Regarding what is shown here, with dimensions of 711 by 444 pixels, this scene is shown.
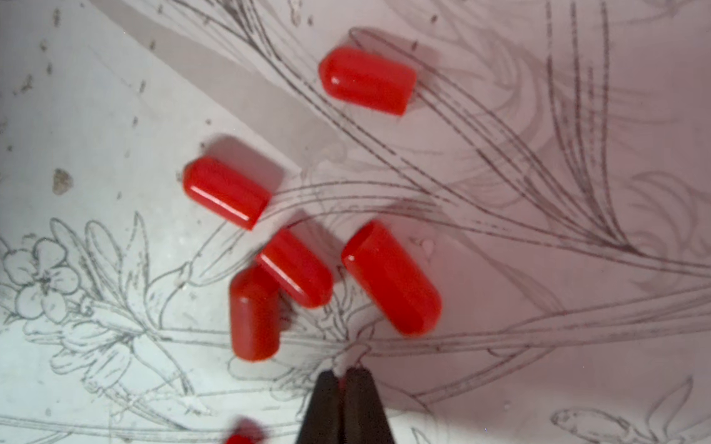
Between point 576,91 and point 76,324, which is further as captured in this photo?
point 76,324

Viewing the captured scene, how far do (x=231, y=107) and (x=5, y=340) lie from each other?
0.295 feet

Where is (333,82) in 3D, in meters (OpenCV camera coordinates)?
(-0.004, -0.026, 0.079)

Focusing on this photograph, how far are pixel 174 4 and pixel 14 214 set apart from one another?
66 mm

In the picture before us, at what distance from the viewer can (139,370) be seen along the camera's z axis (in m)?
0.115

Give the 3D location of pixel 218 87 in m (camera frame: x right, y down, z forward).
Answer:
(-0.030, -0.028, 0.088)

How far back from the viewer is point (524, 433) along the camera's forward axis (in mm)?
108

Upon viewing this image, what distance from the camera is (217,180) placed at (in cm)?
8.8

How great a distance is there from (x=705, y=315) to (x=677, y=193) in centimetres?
2.6

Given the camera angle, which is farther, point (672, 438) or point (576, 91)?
point (672, 438)

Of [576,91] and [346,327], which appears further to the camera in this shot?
[346,327]

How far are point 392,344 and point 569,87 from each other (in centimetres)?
6.5

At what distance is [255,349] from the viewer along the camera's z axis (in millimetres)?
98

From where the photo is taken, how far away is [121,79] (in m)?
0.090

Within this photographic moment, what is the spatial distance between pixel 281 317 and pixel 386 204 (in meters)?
0.037

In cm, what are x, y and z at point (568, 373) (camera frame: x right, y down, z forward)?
(4.8, 3.1, 10.2)

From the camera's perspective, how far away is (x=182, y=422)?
0.390 ft

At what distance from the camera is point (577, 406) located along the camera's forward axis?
0.343 feet

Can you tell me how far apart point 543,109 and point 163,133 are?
0.268 ft

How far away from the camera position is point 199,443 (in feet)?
0.395

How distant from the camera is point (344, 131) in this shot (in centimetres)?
8.9
